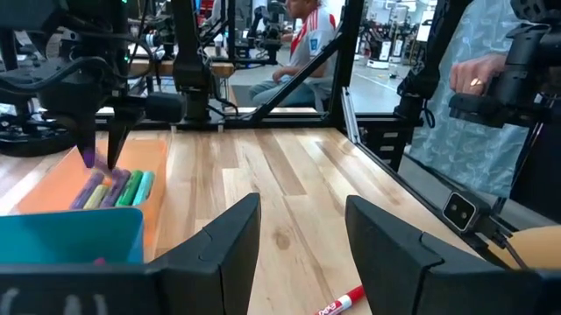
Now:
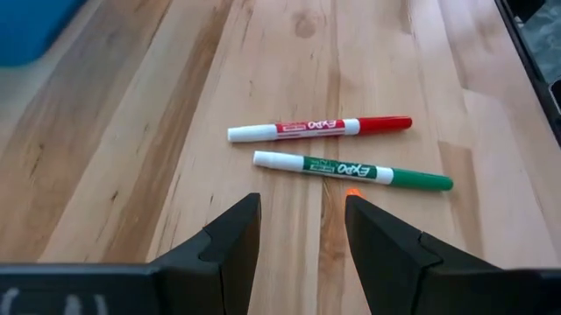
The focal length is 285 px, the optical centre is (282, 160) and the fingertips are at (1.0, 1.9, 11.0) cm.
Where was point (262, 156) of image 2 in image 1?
out of view
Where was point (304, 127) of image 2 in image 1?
out of view
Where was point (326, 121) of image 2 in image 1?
[328, 305]
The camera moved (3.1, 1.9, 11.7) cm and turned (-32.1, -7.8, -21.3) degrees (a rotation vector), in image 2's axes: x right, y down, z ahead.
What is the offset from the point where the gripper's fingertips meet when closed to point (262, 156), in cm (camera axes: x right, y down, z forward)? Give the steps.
In image 1: out of view, so can't triangulate
Depth ~ 17.1 cm
Right of the camera = (x - centre x) * depth / focal length = (262 - 282) * 17.1 / 285 = -1.2 cm
Down from the camera = (y - centre y) * depth / focal length = (156 - 160) * 17.1 / 285 = -0.2 cm
From the fingertips = (right, down, depth) - fingertips = (-1.2, -0.2, 17.1) - (1.0, 1.9, 11.0) = (-2.2, -2.1, 6.1) cm
If I closed now, would that point be between the fingertips? no
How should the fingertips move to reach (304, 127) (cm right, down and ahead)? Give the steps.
In image 1: out of view, so can't triangulate
Depth ~ 18.6 cm
Right of the camera = (x - centre x) * depth / focal length = (304 - 282) * 18.6 / 285 = 1.4 cm
Down from the camera = (y - centre y) * depth / focal length = (127 - 160) * 18.6 / 285 = -2.2 cm
From the fingertips = (right, down, depth) - fingertips = (1.4, -2.2, 18.6) - (1.0, 1.9, 11.0) = (0.4, -4.1, 7.6) cm
If I closed now, would that point be between the fingertips? no
